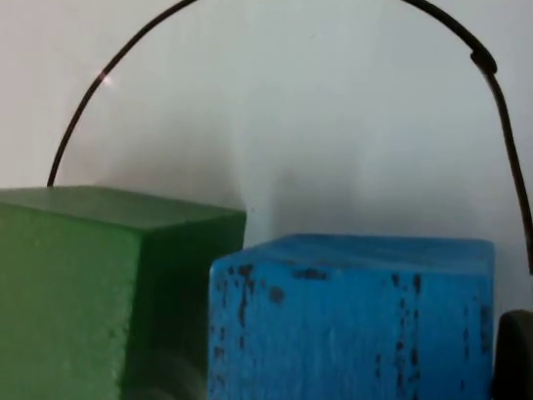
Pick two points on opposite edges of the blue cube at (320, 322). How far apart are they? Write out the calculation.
Actual size: about 4.8 cm
Opposite edges: (209, 322), (492, 322)
Size in the image = 492 - 209 = 283 px
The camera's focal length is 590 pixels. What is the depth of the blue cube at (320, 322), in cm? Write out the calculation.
Distance = focal length * actual size / size in the image = 590 * 4.8 / 283 = 10.0 cm
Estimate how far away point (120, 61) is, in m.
0.173
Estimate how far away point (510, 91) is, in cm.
14.1
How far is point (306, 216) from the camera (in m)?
0.156
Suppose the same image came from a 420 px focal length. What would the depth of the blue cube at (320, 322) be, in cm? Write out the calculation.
Distance = focal length * actual size / size in the image = 420 * 4.8 / 283 = 7.1 cm
